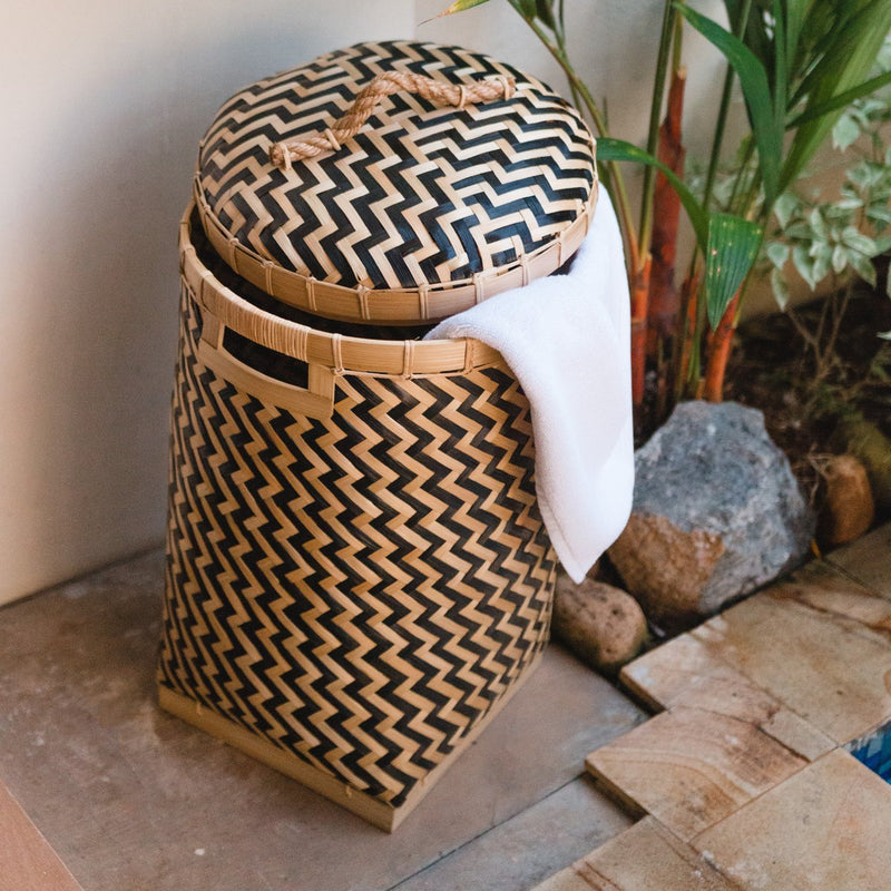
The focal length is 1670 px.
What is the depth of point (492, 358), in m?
1.441
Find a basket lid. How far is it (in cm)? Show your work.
Position in the image: (395, 182)
Edges: (195, 192), (596, 175)
Apparent size = √((596 − 195)² + (192 − 175)²) = 401 px
Actual size ≈ 35.2 cm
Depth = focal length × actual size / apparent size = 1670 × 35.2 / 401 = 146.6 cm
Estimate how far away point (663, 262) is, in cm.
204.5
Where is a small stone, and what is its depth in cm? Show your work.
Position in the image: (598, 623)
Edges: (556, 589), (636, 654)
Apparent size = √((636 − 556)² + (654 − 589)²) = 103 px
Actual size ≈ 11.7 cm
Depth = focal length × actual size / apparent size = 1670 × 11.7 / 103 = 189.7 cm
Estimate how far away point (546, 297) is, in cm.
143.9
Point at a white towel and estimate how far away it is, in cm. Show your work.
Position in the image: (570, 389)
Edges: (584, 576), (600, 192)
Apparent size = √((600 − 584)² + (576 − 192)²) = 384 px
Actual size ≈ 34.7 cm
Depth = focal length × actual size / apparent size = 1670 × 34.7 / 384 = 150.9 cm
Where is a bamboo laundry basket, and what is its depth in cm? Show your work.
Position in the image: (348, 522)
Edges: (281, 77), (387, 829)
Apparent size = √((387 − 281)² + (829 − 77)²) = 759 px
Actual size ≈ 70.6 cm
Depth = focal length × actual size / apparent size = 1670 × 70.6 / 759 = 155.3 cm
